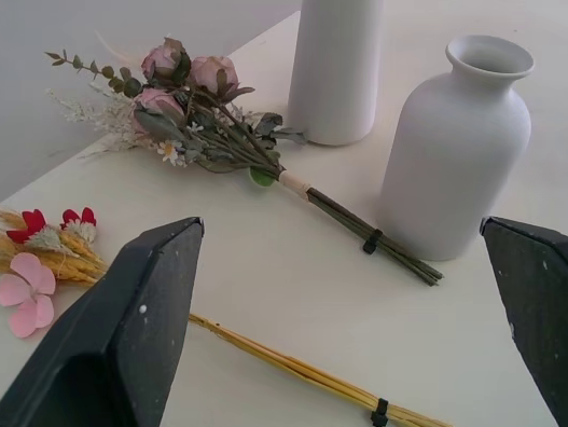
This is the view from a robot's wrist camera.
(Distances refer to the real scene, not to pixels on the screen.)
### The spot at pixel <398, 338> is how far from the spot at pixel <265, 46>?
Just about 14.3 inches.

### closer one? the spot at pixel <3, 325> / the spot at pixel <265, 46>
The nearer one is the spot at pixel <3, 325>.

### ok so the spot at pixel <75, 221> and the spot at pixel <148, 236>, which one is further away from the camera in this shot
The spot at pixel <75, 221> is further away.

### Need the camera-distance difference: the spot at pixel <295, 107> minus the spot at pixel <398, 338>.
The spot at pixel <295, 107> is 4.2 inches farther back.

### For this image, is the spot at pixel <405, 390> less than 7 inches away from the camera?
No.

